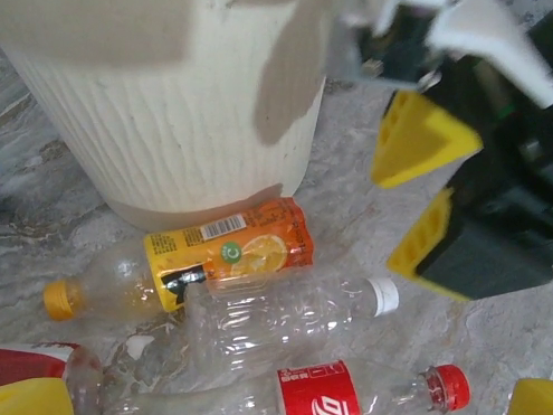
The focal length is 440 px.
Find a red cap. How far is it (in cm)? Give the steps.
Location: (454, 380)
Edge pixels: (449, 365), (461, 408)
Apparent size = √((461 − 449)² + (408 − 365)²) = 45 px
Physical size ≈ 2.9 cm
Depth = focal length × physical size / apparent size = 440 × 2.9 / 45 = 28.4 cm
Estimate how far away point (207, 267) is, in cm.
32.5
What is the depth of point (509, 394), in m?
0.333
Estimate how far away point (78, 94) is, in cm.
24.6
